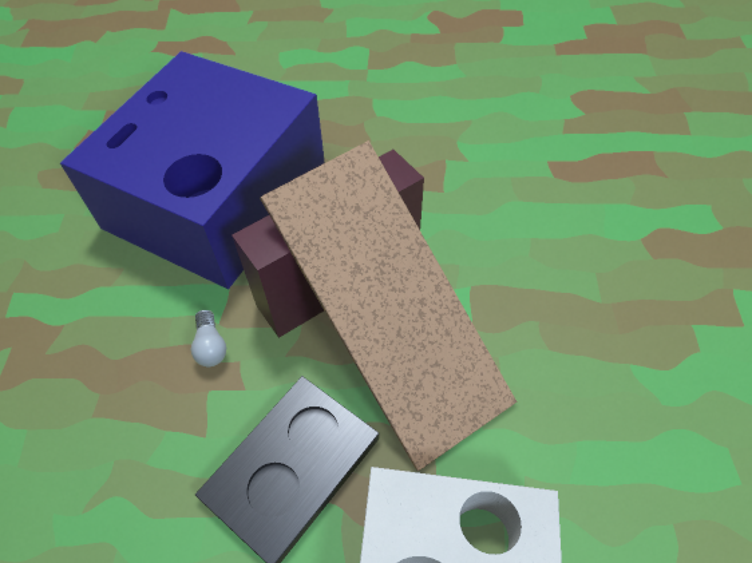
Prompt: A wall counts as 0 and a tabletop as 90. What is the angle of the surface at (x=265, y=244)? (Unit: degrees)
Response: 90 deg

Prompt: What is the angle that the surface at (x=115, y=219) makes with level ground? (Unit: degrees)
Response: 90 deg

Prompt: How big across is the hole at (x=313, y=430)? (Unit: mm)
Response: 33 mm

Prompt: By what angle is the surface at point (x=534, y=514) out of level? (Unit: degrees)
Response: 0 deg

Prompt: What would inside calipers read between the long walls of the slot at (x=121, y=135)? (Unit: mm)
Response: 12 mm

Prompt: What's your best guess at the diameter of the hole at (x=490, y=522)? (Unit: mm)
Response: 32 mm

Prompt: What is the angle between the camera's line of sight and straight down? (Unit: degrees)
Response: 34 deg

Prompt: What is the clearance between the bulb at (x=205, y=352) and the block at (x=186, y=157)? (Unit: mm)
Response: 29 mm

